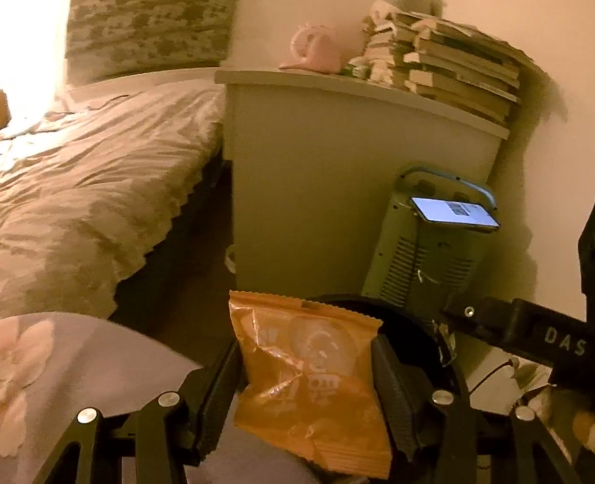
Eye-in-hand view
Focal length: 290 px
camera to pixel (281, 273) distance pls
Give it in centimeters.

71.0 cm

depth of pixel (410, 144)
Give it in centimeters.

51.9 cm

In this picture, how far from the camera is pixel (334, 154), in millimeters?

537 mm

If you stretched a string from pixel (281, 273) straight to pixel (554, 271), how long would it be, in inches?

24.0 in

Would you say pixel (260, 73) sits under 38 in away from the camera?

yes

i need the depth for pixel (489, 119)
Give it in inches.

18.9 in

